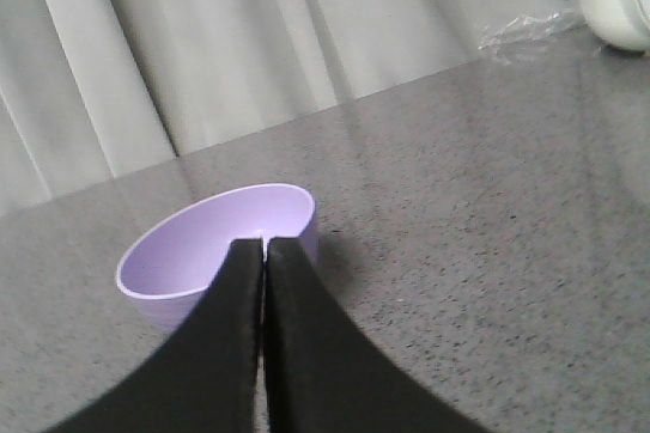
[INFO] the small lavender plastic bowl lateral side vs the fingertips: Left
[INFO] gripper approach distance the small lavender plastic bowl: 25.2 cm
